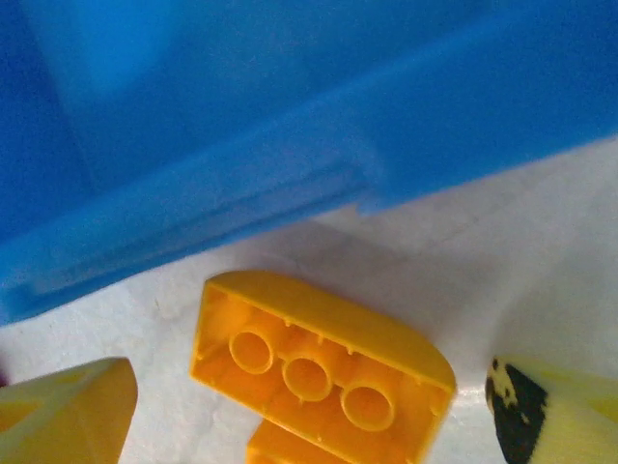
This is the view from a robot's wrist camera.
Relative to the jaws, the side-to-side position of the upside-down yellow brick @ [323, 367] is 3 millimetres to the right.
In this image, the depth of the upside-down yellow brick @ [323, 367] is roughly 91 millimetres.
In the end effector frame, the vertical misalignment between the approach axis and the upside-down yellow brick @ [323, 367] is 3 millimetres up.
